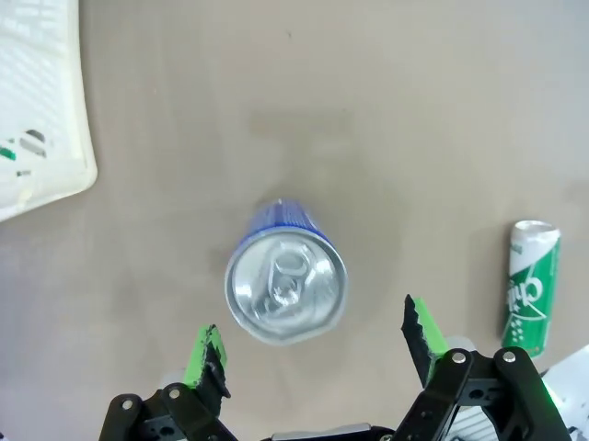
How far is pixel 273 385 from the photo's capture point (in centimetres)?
29.7

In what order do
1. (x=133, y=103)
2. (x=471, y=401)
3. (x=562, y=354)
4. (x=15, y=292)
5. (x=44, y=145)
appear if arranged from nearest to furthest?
1. (x=471, y=401)
2. (x=44, y=145)
3. (x=133, y=103)
4. (x=15, y=292)
5. (x=562, y=354)

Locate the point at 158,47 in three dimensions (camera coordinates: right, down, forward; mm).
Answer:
(-113, -147, 231)

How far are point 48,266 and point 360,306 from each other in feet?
0.984

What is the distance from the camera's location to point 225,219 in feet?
0.861

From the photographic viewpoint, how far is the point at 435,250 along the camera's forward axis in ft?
0.918

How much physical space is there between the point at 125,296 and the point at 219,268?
9.4 cm

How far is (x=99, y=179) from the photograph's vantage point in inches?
9.79

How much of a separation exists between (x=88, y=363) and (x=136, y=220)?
0.173 m

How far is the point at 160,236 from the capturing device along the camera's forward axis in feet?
0.858

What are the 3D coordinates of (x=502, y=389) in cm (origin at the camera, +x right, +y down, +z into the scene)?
(6.5, 5.1, 8.2)

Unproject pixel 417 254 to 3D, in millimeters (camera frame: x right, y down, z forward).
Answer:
(107, 24, 279)

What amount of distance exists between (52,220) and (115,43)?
169mm

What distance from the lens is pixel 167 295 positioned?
0.272 meters

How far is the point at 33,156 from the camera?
0.562 feet

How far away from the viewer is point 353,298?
283 millimetres

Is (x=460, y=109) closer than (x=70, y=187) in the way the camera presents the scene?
No

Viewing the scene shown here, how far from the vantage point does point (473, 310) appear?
29.6 centimetres

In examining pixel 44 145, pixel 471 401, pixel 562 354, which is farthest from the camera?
pixel 562 354

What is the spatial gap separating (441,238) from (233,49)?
238mm

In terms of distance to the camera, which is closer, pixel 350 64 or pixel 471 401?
pixel 471 401

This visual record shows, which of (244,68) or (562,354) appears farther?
(562,354)

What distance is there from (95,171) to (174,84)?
0.321 feet
